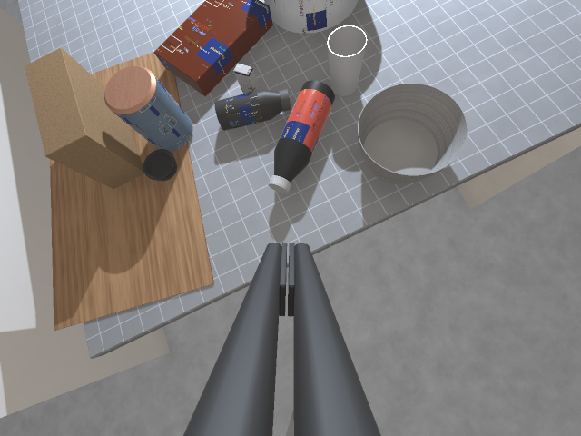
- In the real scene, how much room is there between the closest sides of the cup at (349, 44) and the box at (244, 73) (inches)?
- Approx. 4.4 inches.
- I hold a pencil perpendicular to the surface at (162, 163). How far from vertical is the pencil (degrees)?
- Approx. 1°.
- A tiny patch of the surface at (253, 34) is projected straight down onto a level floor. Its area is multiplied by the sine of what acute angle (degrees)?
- Approx. 0°.
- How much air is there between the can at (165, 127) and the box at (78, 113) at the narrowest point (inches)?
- Approx. 1.2 inches.
